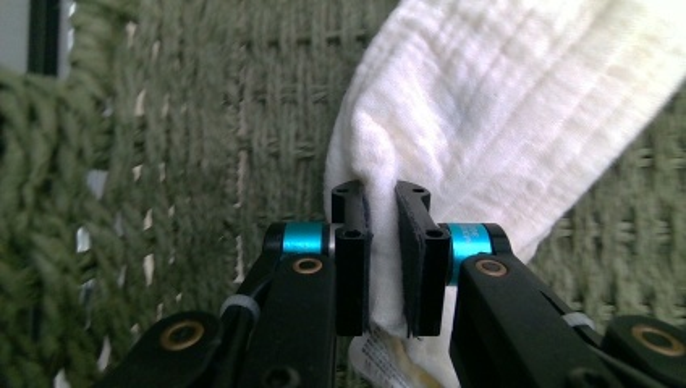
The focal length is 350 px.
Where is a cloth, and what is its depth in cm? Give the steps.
Pixel: (508, 89)
Opposite edges: (364, 56), (569, 207)
Span in the image = sqrt((569 - 364)**2 + (207 - 56)**2) = 255 px
True span ~ 7.5 cm
Distance = focal length * true span / span in the image = 350 * 7.5 / 255 = 10.3 cm
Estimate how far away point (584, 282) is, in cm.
12.9
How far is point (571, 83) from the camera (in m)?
0.095
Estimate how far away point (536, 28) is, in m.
0.097
